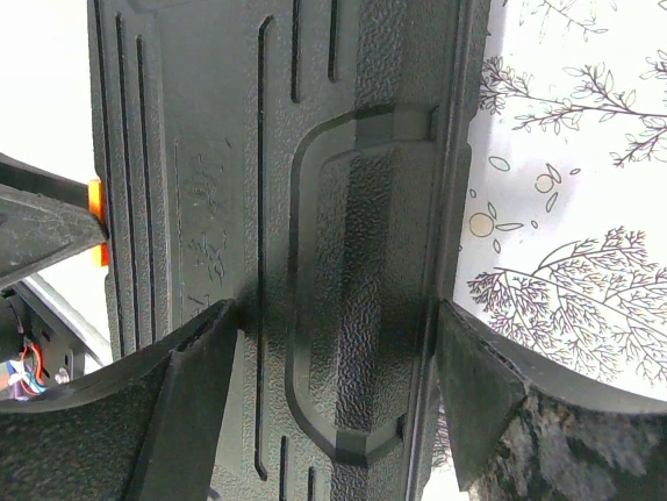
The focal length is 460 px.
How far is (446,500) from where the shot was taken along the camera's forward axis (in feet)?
0.636

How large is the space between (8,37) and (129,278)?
29.3cm

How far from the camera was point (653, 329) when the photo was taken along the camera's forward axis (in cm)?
13.9

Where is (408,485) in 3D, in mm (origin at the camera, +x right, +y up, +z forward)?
(24, -74, 142)

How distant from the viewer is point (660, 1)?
0.411 feet

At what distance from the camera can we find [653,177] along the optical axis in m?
0.133

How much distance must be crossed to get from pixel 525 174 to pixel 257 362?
10.9 centimetres

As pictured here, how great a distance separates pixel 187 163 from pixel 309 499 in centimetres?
11.5

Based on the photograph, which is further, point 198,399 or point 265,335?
point 265,335

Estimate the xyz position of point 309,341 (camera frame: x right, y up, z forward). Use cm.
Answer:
(-0.7, -2.6, 12.9)

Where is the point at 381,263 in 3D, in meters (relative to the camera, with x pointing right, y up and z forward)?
(0.012, -0.003, 0.114)

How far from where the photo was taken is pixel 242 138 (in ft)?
0.437

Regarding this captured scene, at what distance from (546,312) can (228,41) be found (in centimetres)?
13.5

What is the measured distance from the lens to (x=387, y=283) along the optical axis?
0.117 meters

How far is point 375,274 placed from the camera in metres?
0.115

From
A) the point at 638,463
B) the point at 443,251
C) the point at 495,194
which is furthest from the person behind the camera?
the point at 495,194

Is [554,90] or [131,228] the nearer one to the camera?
[554,90]

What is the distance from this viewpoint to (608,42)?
0.438 ft

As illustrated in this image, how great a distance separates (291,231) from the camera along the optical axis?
0.417ft

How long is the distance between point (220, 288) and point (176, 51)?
0.251ft

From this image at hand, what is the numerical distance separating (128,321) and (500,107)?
16.8cm

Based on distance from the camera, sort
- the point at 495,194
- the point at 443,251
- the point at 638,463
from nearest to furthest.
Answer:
the point at 638,463, the point at 443,251, the point at 495,194
